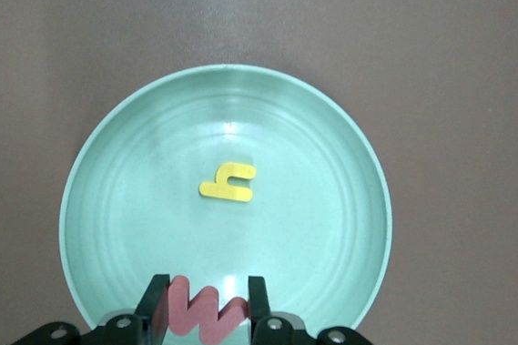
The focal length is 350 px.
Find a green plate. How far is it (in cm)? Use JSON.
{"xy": [311, 232], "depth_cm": 23.6}
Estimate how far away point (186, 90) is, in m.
0.210
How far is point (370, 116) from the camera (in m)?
0.239
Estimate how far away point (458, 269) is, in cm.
25.4
